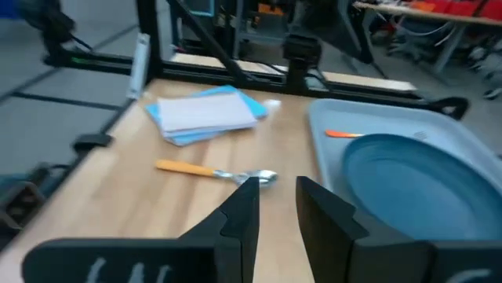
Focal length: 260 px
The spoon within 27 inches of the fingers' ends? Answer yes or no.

Yes

